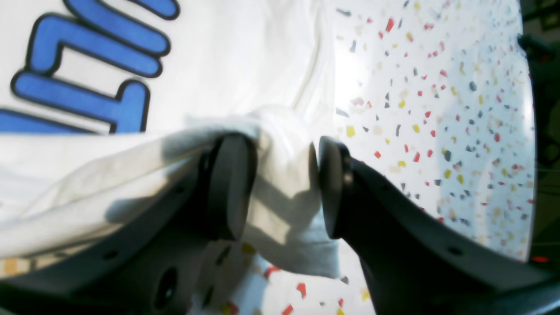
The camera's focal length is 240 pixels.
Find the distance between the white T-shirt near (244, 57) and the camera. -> Approx. 19.9 centimeters
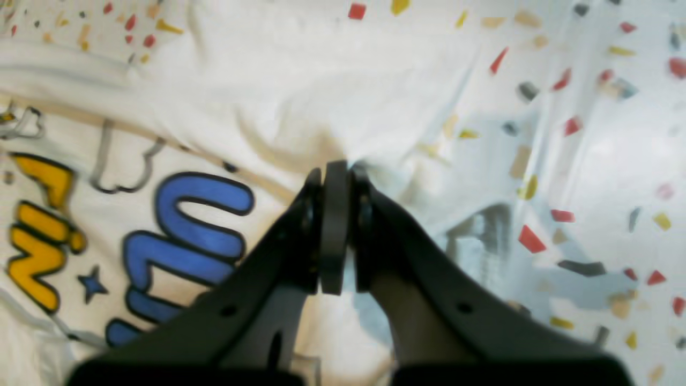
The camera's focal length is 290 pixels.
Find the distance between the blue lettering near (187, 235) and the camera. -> Approx. 18.4 centimeters
